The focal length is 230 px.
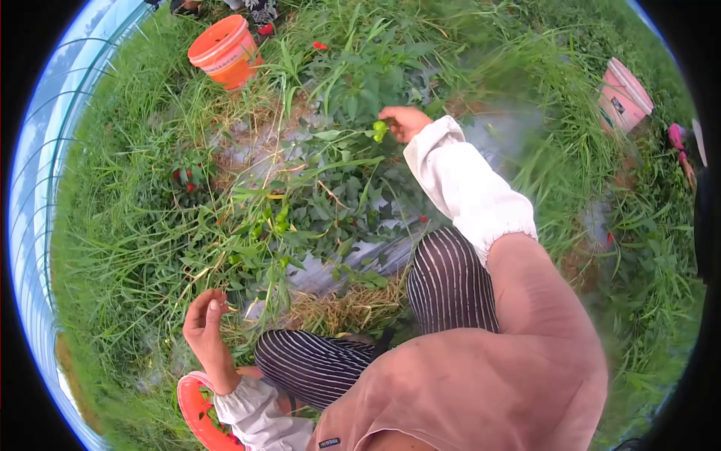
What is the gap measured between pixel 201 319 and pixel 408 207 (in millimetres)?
566

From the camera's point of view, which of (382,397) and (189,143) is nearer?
(382,397)

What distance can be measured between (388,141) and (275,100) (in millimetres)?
599

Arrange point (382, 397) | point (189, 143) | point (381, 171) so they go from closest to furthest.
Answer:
point (382, 397) < point (381, 171) < point (189, 143)

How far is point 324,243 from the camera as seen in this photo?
610 millimetres

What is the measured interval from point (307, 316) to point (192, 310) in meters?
0.405

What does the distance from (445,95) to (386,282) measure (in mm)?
697

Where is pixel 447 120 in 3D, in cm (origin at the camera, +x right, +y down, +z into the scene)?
(14.8, -18.4, 35.0)

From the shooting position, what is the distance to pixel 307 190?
2.283ft

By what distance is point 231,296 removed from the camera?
70.7 centimetres

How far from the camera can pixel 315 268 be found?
0.678 m

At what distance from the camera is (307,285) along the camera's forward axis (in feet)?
2.239

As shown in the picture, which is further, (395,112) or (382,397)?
(395,112)

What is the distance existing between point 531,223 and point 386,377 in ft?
0.924

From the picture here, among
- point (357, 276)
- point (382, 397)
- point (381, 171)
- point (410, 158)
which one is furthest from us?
point (357, 276)

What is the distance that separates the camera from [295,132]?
2.707 feet

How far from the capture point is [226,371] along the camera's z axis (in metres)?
0.265

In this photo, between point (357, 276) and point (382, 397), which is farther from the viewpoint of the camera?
point (357, 276)

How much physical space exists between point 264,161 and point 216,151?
30.2 centimetres

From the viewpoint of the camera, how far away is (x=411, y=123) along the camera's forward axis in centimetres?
40.6

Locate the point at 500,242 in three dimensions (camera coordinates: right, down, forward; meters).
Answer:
(0.181, 0.021, 0.264)

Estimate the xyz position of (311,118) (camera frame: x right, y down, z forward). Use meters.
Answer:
(-0.195, -0.421, 0.814)

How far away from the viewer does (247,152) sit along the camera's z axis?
83.0 cm
